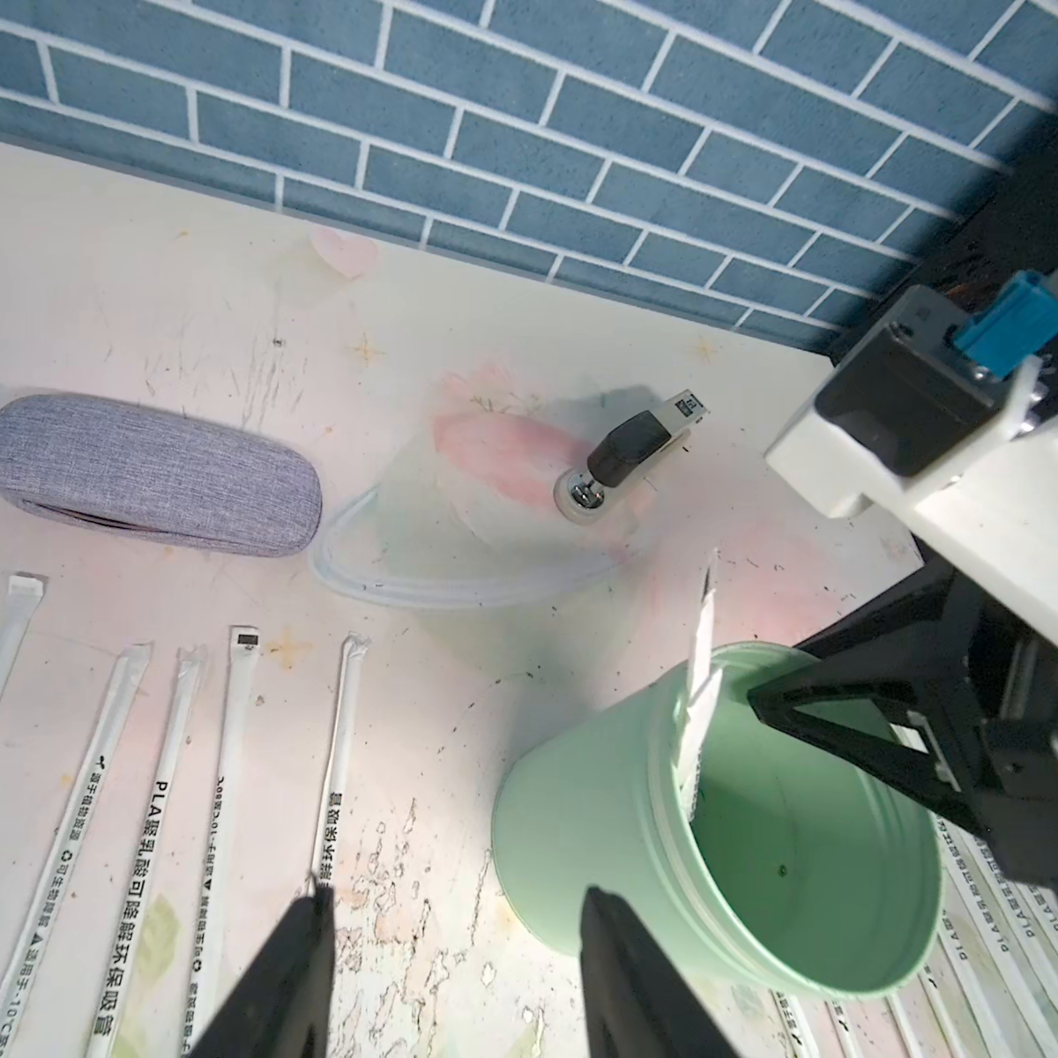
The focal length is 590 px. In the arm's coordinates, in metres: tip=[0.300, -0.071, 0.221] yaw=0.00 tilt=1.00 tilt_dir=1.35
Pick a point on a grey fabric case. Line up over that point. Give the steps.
Grey fabric case: pixel (145, 487)
Going straight down, the gripper lands at: (306, 909)
Offset right in the picture ≈ -0.102 m
Offset up in the picture ≈ 0.172 m
Picture right, in the arm's axes = (cos(yaw), sin(yaw)) = (cos(0.00), sin(0.00)) = (1.000, 0.000)
Picture up, in the arm's axes = (-sin(yaw), cos(yaw)) = (0.000, 1.000)
Move = offset right × picture right + offset up × picture up = -0.102 × (1.000, 0.000) + 0.172 × (0.000, 1.000) = (-0.102, 0.172) m
Goal = tip + move = (0.300, -0.071) + (-0.102, 0.172) = (0.198, 0.101) m
Distance to move = √((-0.102)² + 0.172²) = 0.200 m
Lined up before the move (within 0.02 m)? 0.200 ≥ 0.02, so no
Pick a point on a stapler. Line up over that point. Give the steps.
Stapler: pixel (635, 448)
Going straight down, the gripper lands at: (306, 909)
Offset right in the picture ≈ 0.172 m
Offset up in the picture ≈ 0.242 m
Picture right, in the arm's axes = (cos(yaw), sin(yaw)) = (cos(0.00), sin(0.00)) = (1.000, 0.000)
Picture up, in the arm's axes = (-sin(yaw), cos(yaw)) = (0.000, 1.000)
Move = offset right × picture right + offset up × picture up = 0.172 × (1.000, 0.000) + 0.242 × (0.000, 1.000) = (0.172, 0.242) m
Goal = tip + move = (0.300, -0.071) + (0.172, 0.242) = (0.472, 0.171) m
Distance to move = √(0.172² + 0.242²) = 0.297 m
Lined up before the move (within 0.02 m)? 0.297 ≥ 0.02, so no
